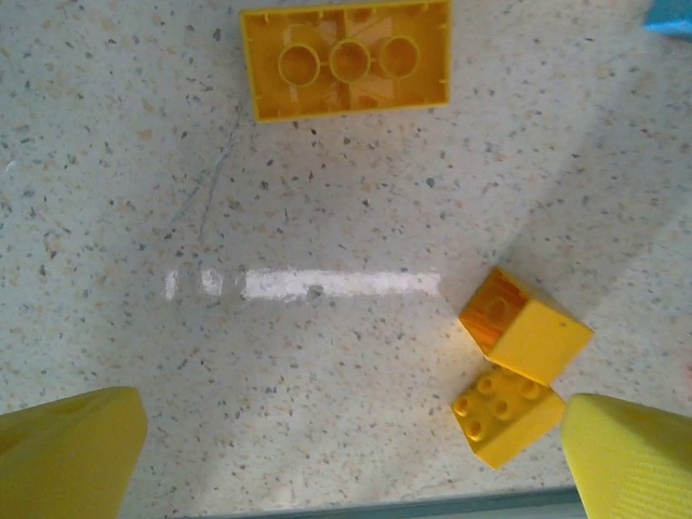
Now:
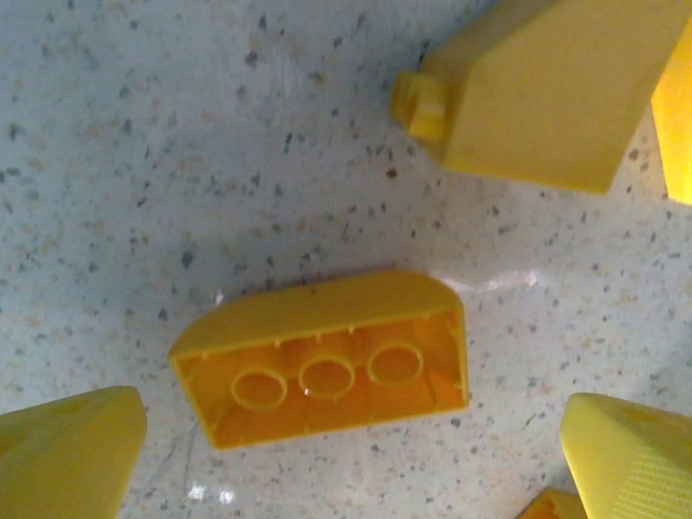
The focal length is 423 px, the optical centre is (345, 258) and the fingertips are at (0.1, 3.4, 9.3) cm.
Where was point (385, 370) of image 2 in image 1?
[391, 64]
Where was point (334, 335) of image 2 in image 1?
[360, 18]
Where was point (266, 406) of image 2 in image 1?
[300, 84]
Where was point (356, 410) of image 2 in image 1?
[365, 101]
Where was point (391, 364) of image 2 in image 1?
[396, 61]
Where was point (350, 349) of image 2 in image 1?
[369, 37]
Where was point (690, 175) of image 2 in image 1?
out of view
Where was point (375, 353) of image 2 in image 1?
[387, 42]
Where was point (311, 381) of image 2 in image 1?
[338, 64]
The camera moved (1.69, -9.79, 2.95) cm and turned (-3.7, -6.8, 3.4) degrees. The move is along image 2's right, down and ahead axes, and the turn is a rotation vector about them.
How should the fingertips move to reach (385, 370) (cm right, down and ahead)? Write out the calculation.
In image 1: (391, 64)
Lens distortion: small
Corrected for the turn = (391, 64) rotated by (3.7, 6.8, -3.4) degrees = (432, 22)
Parallax in y = 22 - 370 = -348 px
Pixels from centre = 22 - 258 = -236 px
Depth = (focal length * move down - pixels from centre * move ahead) / parallax = (423 * (-9.79) - (-236) * 2.95) / (-348) = (-4141.17 - (-696.2)) / (-348) = -3444.97 / (-348) = 9.9 cm
Right of the camera = (x - centre x) * depth / focal length = (385 - 345) * 9.9 / 423 = 0.9 cm
Down from the camera = (y - centre y) * depth / focal length = (370 - 258) * 9.9 / 423 = 2.6 cm
From the fingertips = (right, down, depth) - fingertips = (0.9, 2.6, 9.9) - (0.1, 3.4, 9.3) = (0.8, -0.8, 0.6) cm
Between the fingers? maybe
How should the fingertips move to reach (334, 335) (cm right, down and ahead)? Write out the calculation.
In image 1: (360, 18)
Lens distortion: small
Corrected for the turn = (360, 18) rotated by (3.7, 6.8, -3.4) degrees = (396, -24)
Parallax in y = -24 - 335 = -359 px
Pixels from centre = -24 - 258 = -282 px
Depth = (focal length * move down - pixels from centre * move ahead) / parallax = (423 * (-9.79) - (-282) * 2.95) / (-359) = (-4141.17 - (-831.9)) / (-359) = -3309.27 / (-359) = 9.2 cm
Right of the camera = (x - centre x) * depth / focal length = (334 - 345) * 9.2 / 423 = -0.2 cm
Down from the camera = (y - centre y) * depth / focal length = (335 - 258) * 9.2 / 423 = 1.7 cm
From the fingertips = (right, down, depth) - fingertips = (-0.2, 1.7, 9.2) - (0.1, 3.4, 9.3) = (-0.3, -1.7, -0.1) cm
Between the fingers? maybe
